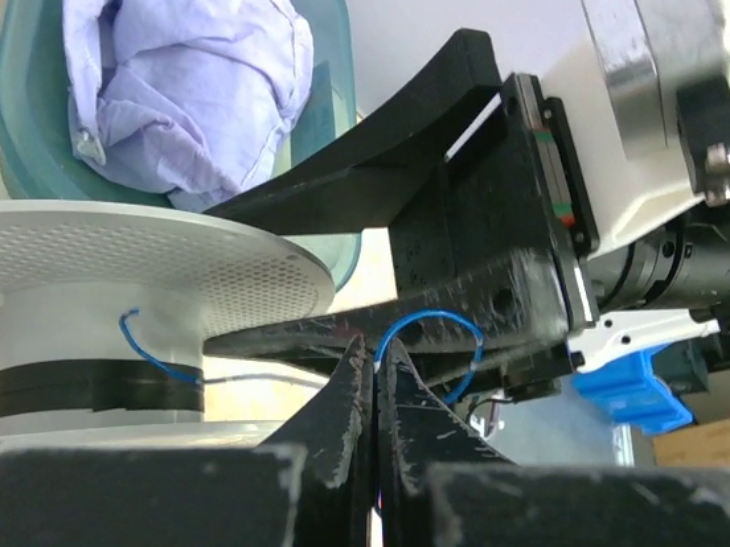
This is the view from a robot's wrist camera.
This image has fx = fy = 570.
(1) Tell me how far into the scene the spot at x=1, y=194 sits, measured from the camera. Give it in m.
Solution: 0.328 metres
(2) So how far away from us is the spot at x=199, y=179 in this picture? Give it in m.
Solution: 0.353 metres
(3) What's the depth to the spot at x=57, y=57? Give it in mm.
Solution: 353 millimetres
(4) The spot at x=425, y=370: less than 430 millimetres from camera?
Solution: yes
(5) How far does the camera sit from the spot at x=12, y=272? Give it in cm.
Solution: 19.4 centimetres
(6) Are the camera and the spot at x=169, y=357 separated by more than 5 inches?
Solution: yes
